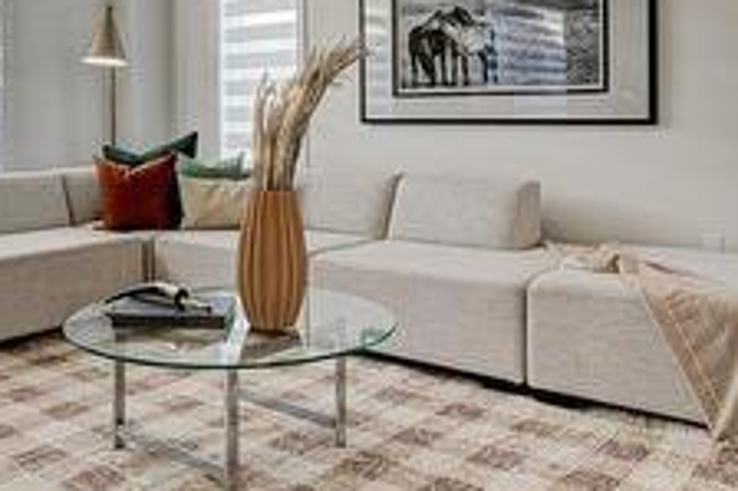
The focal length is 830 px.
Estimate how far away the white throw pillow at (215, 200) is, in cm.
416.8
